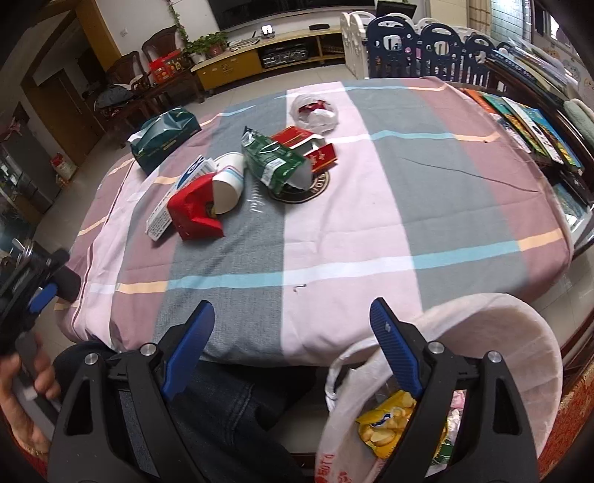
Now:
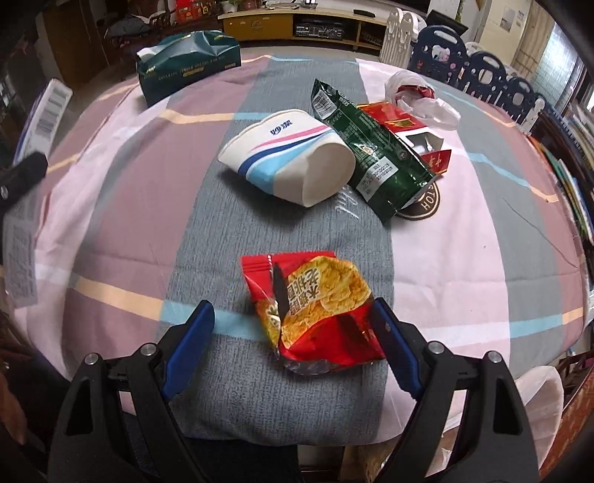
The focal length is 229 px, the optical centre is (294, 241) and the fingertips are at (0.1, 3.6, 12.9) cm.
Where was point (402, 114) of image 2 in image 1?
[298, 131]
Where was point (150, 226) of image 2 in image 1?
[158, 246]
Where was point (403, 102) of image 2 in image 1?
[300, 121]
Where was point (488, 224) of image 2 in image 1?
[381, 184]
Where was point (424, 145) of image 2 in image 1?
[311, 148]
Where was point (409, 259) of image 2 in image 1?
[297, 227]
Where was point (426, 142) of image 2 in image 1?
[312, 146]
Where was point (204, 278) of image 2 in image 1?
[186, 264]
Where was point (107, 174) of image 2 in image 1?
[130, 224]
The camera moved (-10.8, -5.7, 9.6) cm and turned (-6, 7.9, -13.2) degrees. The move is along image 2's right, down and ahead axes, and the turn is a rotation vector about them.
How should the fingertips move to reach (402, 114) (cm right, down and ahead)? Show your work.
In image 1: (298, 131)
Lens distortion: too large to triangulate
Depth by eye ≈ 19.3 cm
Right of the camera ≈ 11.4 cm
Down from the camera ≈ -13.3 cm
From the fingertips = (right, down, depth) − fingertips = (11.4, -13.3, 19.3) − (0.1, 3.6, 12.9) = (11.3, -16.9, 6.4) cm
If I closed now, would that point be between the fingertips? no
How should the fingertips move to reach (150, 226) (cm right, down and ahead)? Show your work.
In image 1: (158, 246)
Lens distortion: too large to triangulate
Depth by eye ≈ 15.7 cm
Right of the camera ≈ -11.5 cm
Down from the camera ≈ -1.2 cm
From the fingertips = (right, down, depth) − fingertips = (-11.5, -1.2, 15.7) − (0.1, 3.6, 12.9) = (-11.6, -4.8, 2.8) cm
If I closed now, would that point be between the fingertips? no
